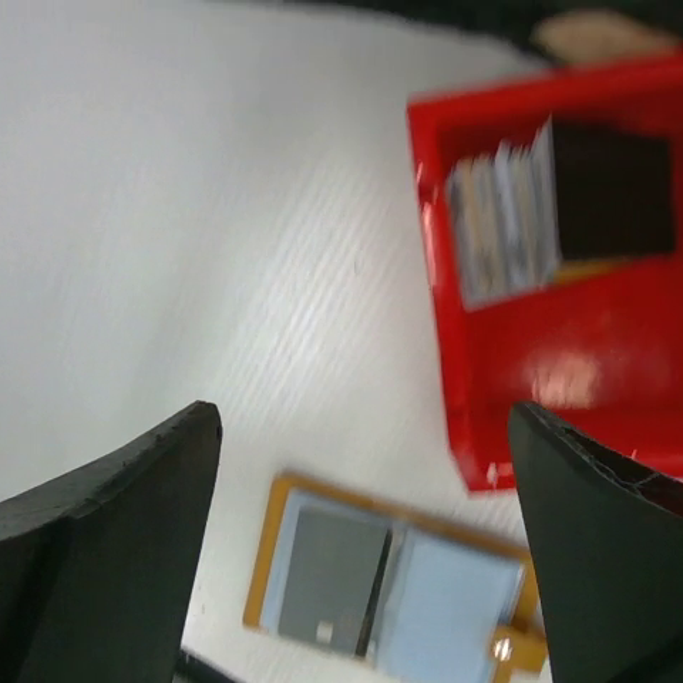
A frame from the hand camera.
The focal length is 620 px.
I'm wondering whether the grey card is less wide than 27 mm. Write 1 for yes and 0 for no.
0

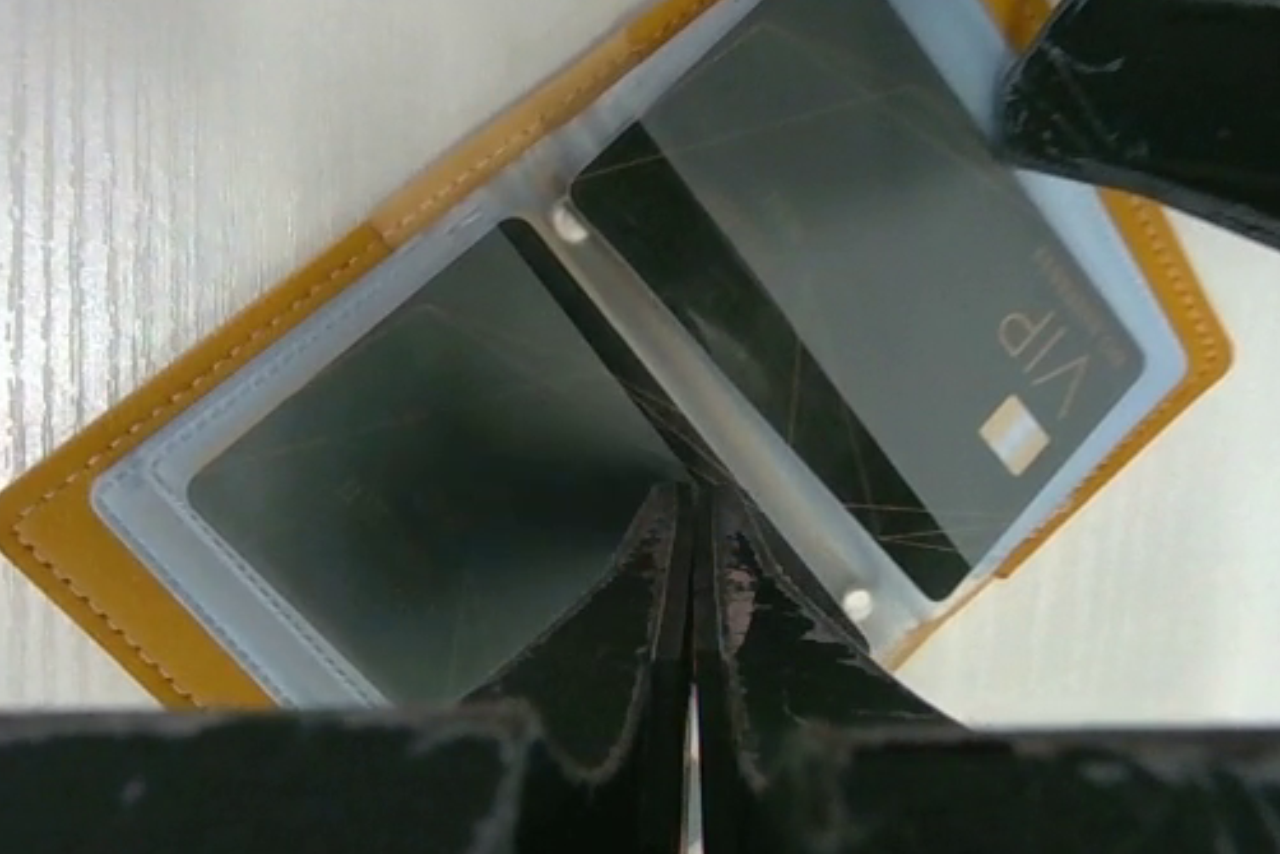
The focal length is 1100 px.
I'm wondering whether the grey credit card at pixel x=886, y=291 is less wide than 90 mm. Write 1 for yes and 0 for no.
1

